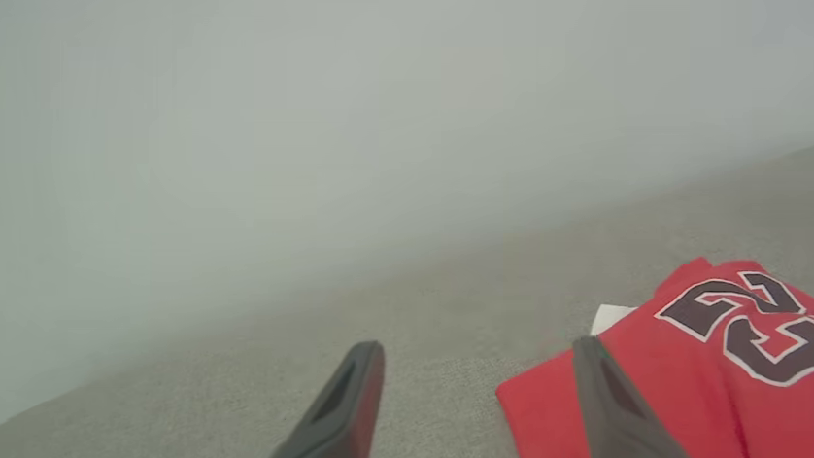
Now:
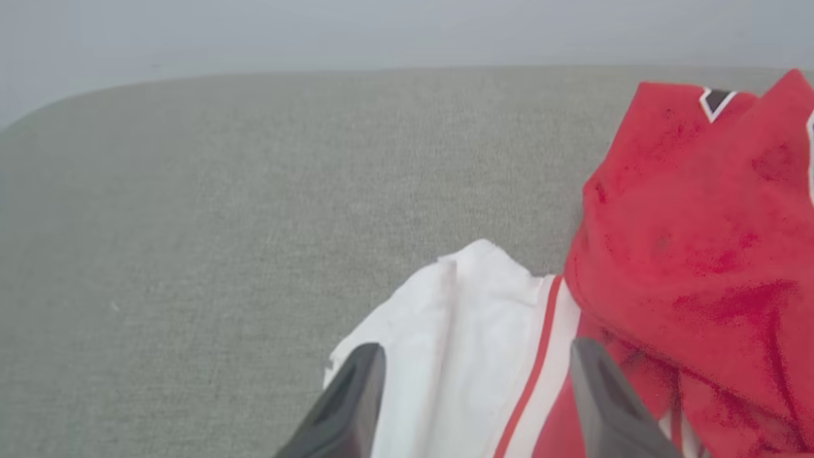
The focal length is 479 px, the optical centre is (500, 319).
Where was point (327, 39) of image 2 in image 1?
[224, 276]
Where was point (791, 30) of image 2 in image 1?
[648, 137]
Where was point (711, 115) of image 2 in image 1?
hidden
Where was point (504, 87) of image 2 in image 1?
[405, 324]
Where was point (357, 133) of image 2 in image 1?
[276, 437]
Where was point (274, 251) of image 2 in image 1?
out of view
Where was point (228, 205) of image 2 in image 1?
out of view
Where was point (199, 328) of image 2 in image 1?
out of view
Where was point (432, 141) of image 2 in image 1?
hidden
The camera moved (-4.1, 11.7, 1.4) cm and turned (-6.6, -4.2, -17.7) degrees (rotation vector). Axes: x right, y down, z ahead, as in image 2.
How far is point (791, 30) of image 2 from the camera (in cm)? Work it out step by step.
In image 1: (648, 137)
Lens distortion: too large to triangulate
Estimated depth ≈ 54.4 cm
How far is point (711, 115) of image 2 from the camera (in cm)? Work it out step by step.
In image 1: hidden, so can't triangulate
Estimated depth ≈ 20.0 cm
